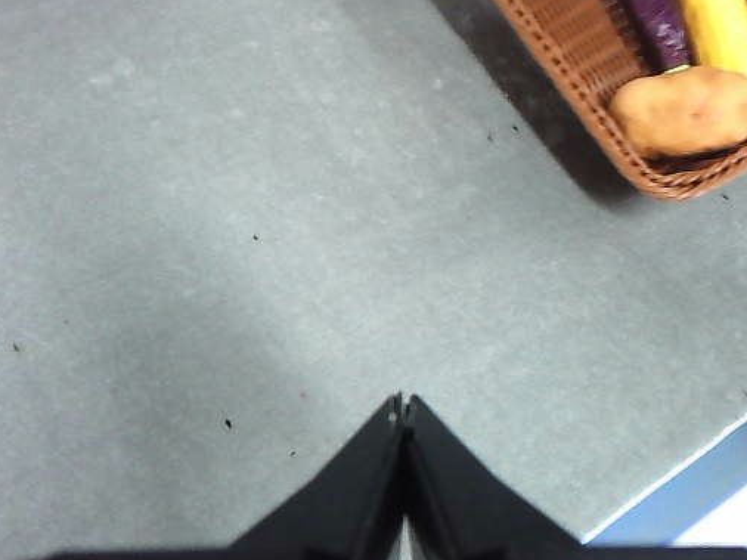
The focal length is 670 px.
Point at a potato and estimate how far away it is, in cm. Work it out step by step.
Position in the image: (696, 110)
Edges: (677, 71), (693, 154)
Size in pixels = √((693 − 677)² + (154 − 71)²) = 85 px
Real size ≈ 5.4 cm
Distance from the camera = focal length × real size ÷ size in pixels = 670 × 5.4 ÷ 85 = 42.6 cm
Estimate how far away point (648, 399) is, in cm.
40.8
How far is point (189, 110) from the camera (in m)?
0.465
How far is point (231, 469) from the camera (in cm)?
35.3
